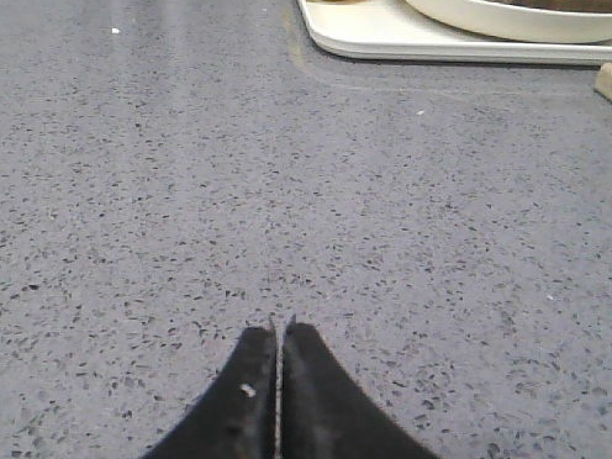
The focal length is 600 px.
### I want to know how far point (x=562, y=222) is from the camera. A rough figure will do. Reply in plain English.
It's about 251 millimeters away.

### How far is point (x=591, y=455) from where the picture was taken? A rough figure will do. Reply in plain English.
The camera is 159 millimeters from point (x=591, y=455).

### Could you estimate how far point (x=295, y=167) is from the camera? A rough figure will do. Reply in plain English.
About 270 millimeters from the camera.

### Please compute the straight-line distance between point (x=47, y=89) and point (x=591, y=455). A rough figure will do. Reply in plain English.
That's roughly 295 millimeters.

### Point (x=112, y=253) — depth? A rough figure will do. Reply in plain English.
Roughly 209 millimeters.

